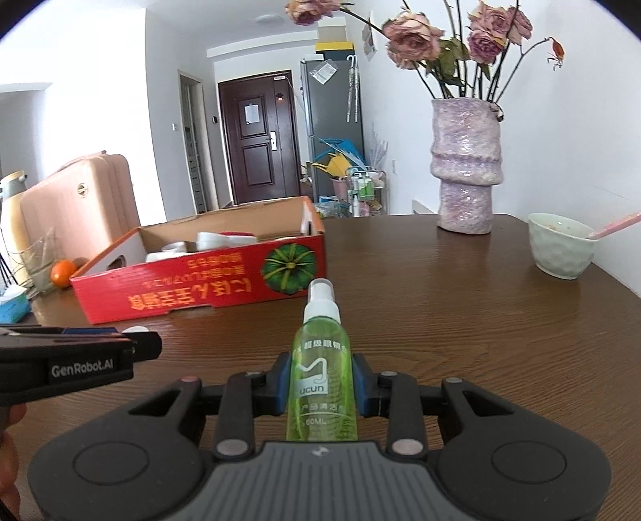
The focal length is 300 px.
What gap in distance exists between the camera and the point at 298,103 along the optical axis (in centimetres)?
394.6

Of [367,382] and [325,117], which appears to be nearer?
[367,382]

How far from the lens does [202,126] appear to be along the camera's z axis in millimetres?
3399

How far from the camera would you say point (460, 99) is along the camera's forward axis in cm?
36.8

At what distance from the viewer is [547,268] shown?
327 millimetres

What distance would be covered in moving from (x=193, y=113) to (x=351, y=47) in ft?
7.510

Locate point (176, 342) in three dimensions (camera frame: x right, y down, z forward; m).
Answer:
(-0.147, 0.054, 0.275)

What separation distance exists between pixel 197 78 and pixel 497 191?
4131 millimetres

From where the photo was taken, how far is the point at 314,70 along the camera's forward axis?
2.356 meters

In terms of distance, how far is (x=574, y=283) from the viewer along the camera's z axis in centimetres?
30.3

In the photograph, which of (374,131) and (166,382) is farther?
(374,131)

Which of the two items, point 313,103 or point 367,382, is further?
point 313,103

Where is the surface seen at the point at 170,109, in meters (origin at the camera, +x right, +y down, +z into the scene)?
(-1.646, -1.968, 2.512)

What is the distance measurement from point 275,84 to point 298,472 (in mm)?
4963

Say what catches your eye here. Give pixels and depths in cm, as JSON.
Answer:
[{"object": "pale green bowl", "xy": [559, 251], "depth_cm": 29.3}, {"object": "purple vase", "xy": [467, 168], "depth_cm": 41.9}, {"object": "green spray bottle", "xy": [323, 361], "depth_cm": 12.6}]

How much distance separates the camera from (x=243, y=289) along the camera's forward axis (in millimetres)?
320

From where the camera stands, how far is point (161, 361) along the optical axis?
0.250 metres

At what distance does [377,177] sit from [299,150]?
9.505 ft
